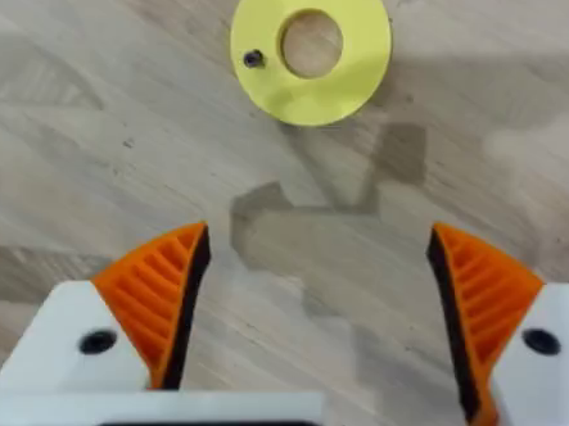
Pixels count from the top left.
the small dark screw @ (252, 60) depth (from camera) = 257 mm
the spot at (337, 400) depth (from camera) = 328 mm
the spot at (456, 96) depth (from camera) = 267 mm
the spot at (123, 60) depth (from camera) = 291 mm
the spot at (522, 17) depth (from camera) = 253 mm
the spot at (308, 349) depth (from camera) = 321 mm
